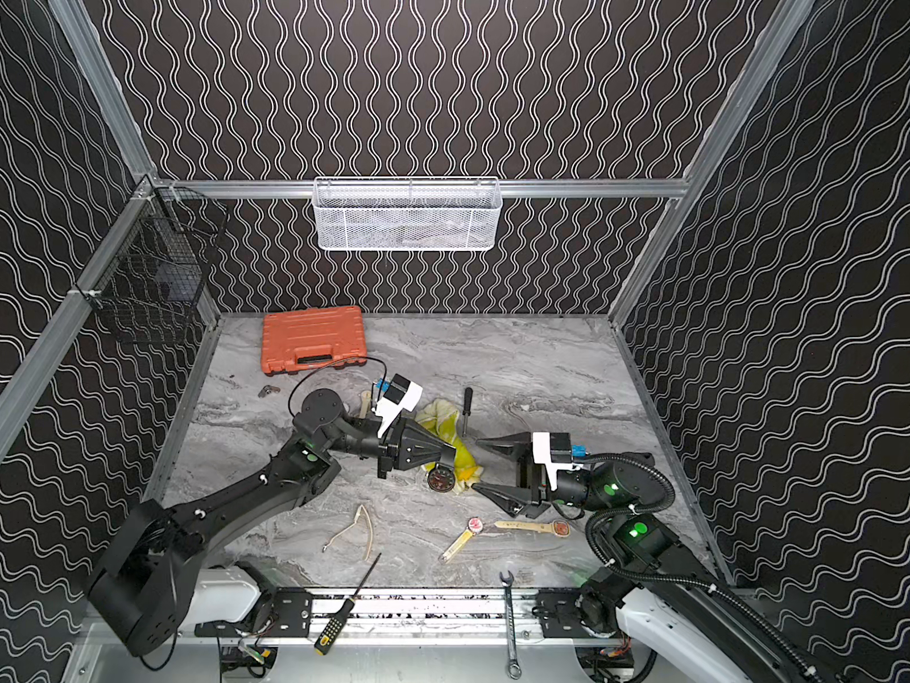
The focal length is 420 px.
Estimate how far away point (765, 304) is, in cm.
74.9
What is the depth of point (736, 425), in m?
0.82
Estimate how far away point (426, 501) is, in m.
0.90
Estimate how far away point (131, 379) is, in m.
0.90
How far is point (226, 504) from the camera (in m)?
0.50
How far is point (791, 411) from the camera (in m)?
0.70
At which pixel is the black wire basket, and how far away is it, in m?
(148, 282), 0.960 m
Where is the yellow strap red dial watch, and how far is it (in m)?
(475, 525), 0.857 m
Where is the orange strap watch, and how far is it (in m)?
(558, 529), 0.846 m
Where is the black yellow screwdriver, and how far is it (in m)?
(331, 633), 0.722 m
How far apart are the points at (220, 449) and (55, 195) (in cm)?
57.2
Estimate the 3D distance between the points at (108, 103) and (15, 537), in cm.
76.5
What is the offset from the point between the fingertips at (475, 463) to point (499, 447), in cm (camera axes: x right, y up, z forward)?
4.4, 1.6, 3.1
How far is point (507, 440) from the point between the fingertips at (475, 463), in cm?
5.8
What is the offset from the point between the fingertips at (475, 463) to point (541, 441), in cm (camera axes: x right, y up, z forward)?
7.0, 4.7, -7.9
